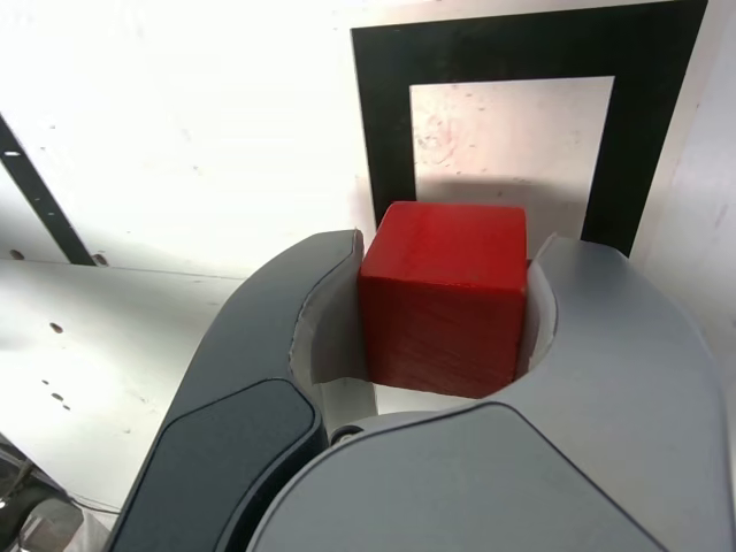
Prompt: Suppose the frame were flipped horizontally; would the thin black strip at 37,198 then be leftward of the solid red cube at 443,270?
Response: No

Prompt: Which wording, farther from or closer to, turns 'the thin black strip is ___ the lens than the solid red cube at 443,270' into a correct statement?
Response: Farther from

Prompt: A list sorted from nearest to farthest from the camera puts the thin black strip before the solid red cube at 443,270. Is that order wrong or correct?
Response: Wrong

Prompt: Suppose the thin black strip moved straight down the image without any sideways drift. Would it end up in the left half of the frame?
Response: Yes

